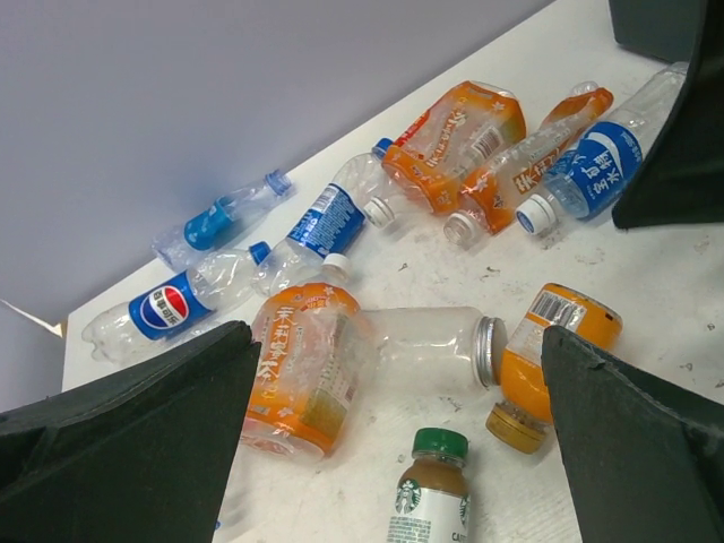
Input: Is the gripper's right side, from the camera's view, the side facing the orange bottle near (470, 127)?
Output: Yes
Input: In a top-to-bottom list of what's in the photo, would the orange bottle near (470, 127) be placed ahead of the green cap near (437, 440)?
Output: Yes
